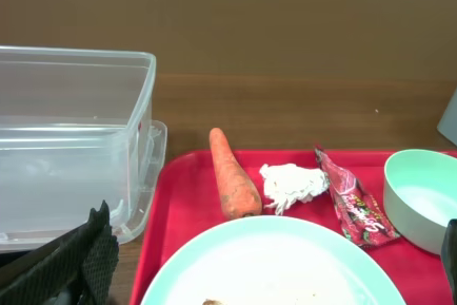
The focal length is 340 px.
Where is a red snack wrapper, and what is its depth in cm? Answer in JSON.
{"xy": [369, 230], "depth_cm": 32.3}
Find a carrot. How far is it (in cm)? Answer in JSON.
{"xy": [238, 192], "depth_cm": 31.3}
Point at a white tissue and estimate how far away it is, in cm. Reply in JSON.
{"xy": [294, 183], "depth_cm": 33.8}
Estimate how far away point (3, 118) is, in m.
0.406
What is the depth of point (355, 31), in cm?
63.7
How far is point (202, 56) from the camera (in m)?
0.603
